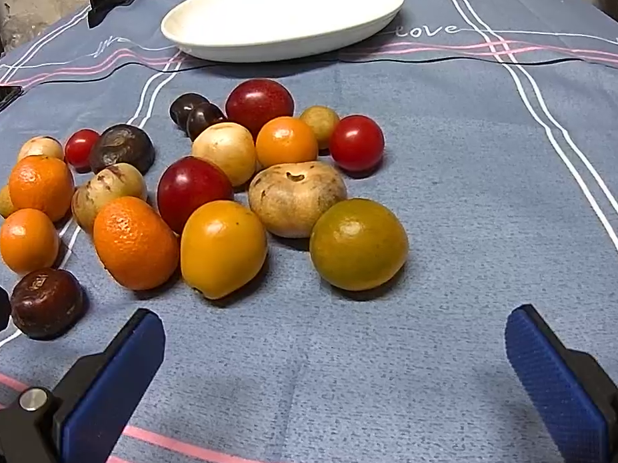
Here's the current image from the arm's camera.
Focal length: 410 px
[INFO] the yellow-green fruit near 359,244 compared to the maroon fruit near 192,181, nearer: the yellow-green fruit
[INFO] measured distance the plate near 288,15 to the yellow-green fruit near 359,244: 36.2 centimeters
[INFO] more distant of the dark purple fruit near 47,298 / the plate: the plate
